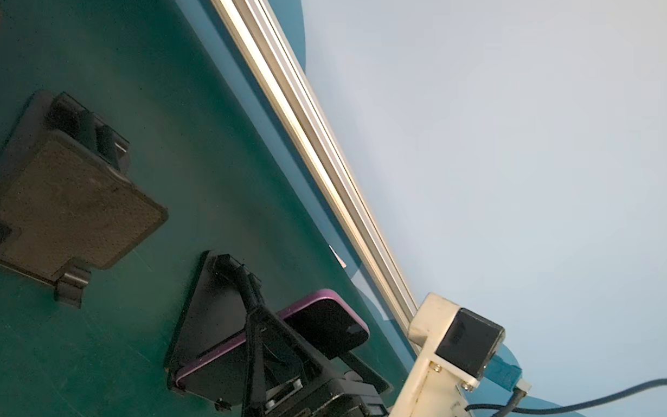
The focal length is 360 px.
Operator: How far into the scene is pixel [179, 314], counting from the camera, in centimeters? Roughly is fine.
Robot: Looks like 29 cm.
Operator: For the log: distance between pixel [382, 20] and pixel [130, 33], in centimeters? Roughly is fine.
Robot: My estimate is 21 cm.
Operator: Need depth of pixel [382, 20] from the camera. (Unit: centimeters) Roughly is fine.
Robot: Approximately 35 cm.
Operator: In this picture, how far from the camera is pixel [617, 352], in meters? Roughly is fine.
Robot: 0.55 m or so.
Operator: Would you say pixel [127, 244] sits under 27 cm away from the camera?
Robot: yes
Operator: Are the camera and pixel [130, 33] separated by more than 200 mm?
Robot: yes
